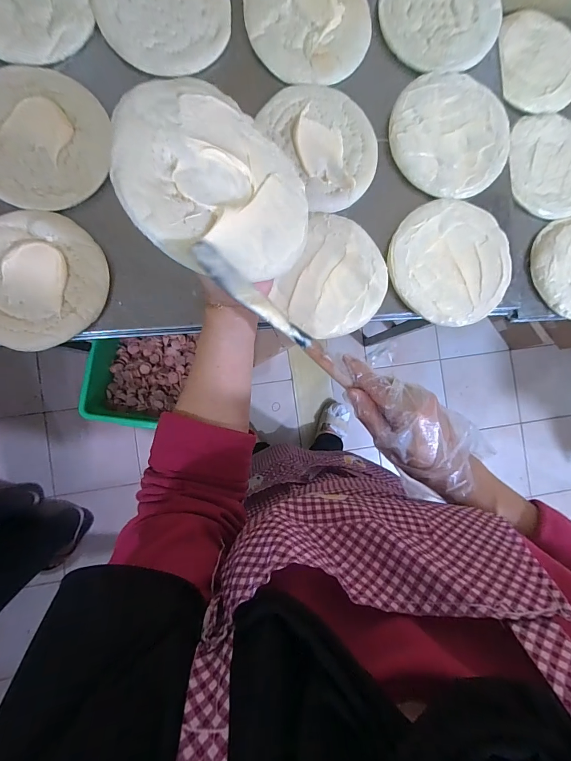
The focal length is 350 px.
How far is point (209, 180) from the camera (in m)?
0.319
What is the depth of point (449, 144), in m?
0.568
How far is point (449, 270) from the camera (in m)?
0.567
